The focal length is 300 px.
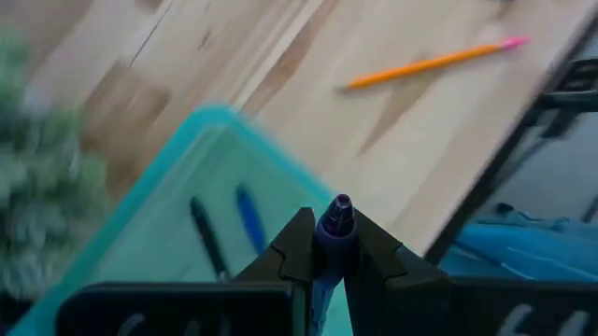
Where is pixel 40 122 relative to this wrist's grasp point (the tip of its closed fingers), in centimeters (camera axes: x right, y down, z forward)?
(-12.0, -3.9, 1.7)

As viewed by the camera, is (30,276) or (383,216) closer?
(30,276)

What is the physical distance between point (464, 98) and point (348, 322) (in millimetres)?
245

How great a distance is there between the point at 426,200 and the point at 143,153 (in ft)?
0.847

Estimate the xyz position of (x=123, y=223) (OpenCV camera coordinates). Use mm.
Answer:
(-137, 41, 232)

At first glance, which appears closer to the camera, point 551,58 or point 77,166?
point 77,166

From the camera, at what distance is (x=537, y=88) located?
1.029ft

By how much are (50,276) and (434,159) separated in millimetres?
298

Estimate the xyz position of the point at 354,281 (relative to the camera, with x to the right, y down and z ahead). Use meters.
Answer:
(0.015, 0.030, 0.083)

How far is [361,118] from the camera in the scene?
269 mm

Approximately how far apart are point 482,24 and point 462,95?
0.224ft

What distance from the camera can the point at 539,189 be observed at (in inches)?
12.51

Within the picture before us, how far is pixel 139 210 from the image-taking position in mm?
233

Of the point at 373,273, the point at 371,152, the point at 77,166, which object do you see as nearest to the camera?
the point at 373,273

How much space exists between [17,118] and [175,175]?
0.118m

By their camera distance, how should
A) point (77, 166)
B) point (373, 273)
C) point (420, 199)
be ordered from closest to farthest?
point (373, 273) < point (77, 166) < point (420, 199)

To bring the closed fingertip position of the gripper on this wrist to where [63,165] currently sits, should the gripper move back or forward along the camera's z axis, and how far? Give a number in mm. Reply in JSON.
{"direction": "forward", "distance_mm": 27}

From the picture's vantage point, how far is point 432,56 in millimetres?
277

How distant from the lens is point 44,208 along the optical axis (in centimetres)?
12.8

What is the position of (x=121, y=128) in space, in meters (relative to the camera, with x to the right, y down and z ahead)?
(-0.133, -0.031, 0.221)

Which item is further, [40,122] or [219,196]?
[219,196]

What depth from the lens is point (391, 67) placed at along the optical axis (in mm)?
268

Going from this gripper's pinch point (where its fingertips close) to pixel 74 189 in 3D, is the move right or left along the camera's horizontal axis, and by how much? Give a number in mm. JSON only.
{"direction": "left", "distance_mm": 115}

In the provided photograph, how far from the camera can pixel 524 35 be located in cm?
30.0

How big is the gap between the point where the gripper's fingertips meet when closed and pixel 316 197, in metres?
0.159

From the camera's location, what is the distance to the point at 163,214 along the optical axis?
0.237m

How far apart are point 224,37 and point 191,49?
0.027m
